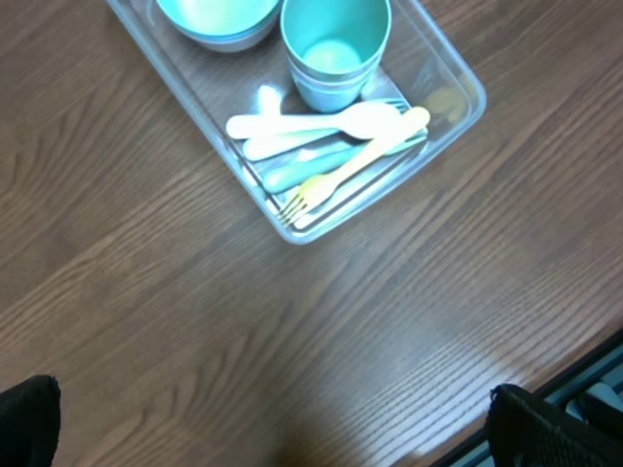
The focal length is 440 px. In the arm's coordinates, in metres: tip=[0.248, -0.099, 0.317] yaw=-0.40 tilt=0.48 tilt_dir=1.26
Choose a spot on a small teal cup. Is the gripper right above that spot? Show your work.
Small teal cup: pixel (335, 31)
Going straight down, the gripper lands at: (290, 284)
Gap right in the picture ≈ 0.037 m
Gap up in the picture ≈ 0.219 m
Picture right, in the arm's axes = (cos(yaw), sin(yaw)) = (cos(-0.40), sin(-0.40)) = (0.921, -0.389)
Picture up, in the arm's axes = (-sin(yaw), cos(yaw)) = (0.389, 0.921)
Move = gap right × picture right + gap up × picture up = 0.037 × (0.921, -0.389) + 0.219 × (0.389, 0.921) = (0.119, 0.187) m
Goal = tip + move = (0.248, -0.099) + (0.119, 0.187) = (0.367, 0.088) m
Distance to move = √(0.119² + 0.187²) = 0.222 m
Lined up (within 0.02 m)? 0.222 ≥ 0.02, so no
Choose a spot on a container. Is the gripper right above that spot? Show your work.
Container: pixel (225, 85)
Going straight down, the gripper lands at: (290, 284)
Gap right in the picture ≈ -0.066 m
Gap up in the picture ≈ 0.192 m
Picture right, in the arm's axes = (cos(yaw), sin(yaw)) = (cos(-0.40), sin(-0.40)) = (0.921, -0.389)
Picture up, in the arm's axes = (-sin(yaw), cos(yaw)) = (0.389, 0.921)
Move = gap right × picture right + gap up × picture up = -0.066 × (0.921, -0.389) + 0.192 × (0.389, 0.921) = (0.014, 0.203) m
Goal = tip + move = (0.248, -0.099) + (0.014, 0.203) = (0.262, 0.104) m
Distance to move = √(0.014² + 0.203²) = 0.203 m
Lined up (within 0.02 m)? 0.203 ≥ 0.02, so no
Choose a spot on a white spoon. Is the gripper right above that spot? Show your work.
White spoon: pixel (365, 119)
Going straight down, the gripper lands at: (290, 284)
Gap right in the picture ≈ 0.067 m
Gap up in the picture ≈ 0.153 m
Picture right, in the arm's axes = (cos(yaw), sin(yaw)) = (cos(-0.40), sin(-0.40)) = (0.921, -0.389)
Picture up, in the arm's axes = (-sin(yaw), cos(yaw)) = (0.389, 0.921)
Move = gap right × picture right + gap up × picture up = 0.067 × (0.921, -0.389) + 0.153 × (0.389, 0.921) = (0.121, 0.115) m
Goal = tip + move = (0.248, -0.099) + (0.121, 0.115) = (0.369, 0.016) m
Distance to move = √(0.121² + 0.115²) = 0.167 m
Lined up (within 0.02 m)? 0.167 ≥ 0.02, so no
